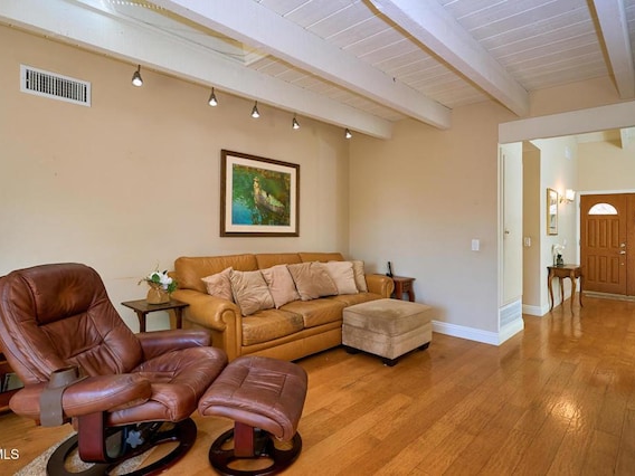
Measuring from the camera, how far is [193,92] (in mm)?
3722

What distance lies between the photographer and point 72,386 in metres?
1.65

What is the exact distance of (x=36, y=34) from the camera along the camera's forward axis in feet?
9.16

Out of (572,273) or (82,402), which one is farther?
(572,273)

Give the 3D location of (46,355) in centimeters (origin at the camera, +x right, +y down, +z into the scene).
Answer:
(-128, 56, 178)

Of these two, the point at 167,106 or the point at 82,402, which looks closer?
the point at 82,402

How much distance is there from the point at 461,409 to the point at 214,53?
10.8 feet

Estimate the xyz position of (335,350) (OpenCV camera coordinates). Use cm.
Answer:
(19, 116, 379)

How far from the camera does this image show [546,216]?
5.57m

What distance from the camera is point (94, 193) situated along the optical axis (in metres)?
3.12

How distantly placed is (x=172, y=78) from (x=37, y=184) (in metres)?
1.53

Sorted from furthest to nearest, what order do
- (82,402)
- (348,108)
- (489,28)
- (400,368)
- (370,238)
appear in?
(370,238) → (348,108) → (400,368) → (489,28) → (82,402)

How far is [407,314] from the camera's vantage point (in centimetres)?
344

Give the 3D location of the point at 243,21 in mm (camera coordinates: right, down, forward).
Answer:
(-456, -1334, 2281)

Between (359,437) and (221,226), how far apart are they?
255cm

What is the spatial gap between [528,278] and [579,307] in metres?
1.27

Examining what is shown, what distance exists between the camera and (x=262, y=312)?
3371mm

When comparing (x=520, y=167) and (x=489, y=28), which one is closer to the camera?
(x=489, y=28)

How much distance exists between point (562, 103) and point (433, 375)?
2.93m

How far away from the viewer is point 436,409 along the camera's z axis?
8.24ft

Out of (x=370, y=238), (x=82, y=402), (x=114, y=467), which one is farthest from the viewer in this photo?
(x=370, y=238)

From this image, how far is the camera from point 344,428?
228 centimetres

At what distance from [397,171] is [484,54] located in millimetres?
2031
